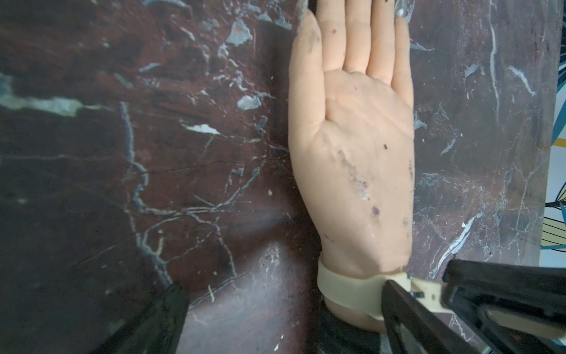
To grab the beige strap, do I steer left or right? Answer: right
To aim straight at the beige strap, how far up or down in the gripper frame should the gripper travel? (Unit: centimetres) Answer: down 0.7 cm
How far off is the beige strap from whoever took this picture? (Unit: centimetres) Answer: about 10.0 cm
